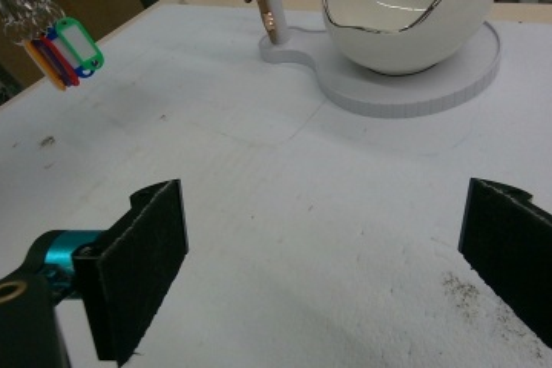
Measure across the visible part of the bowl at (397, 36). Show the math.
Real span: about 10.7 cm
Opposite edges: (331, 37), (469, 37)
Span in pixels = 469 - 331 = 138 px
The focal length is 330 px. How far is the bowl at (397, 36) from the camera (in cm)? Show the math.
Depth = focal length * real span / span in pixels = 330 * 10.7 / 138 = 25.6 cm
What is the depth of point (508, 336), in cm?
16.6
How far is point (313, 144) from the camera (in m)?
0.29
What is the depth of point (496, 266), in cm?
8.5
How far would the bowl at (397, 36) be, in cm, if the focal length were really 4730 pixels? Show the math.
Depth = focal length * real span / span in pixels = 4730 * 10.7 / 138 = 366.7 cm
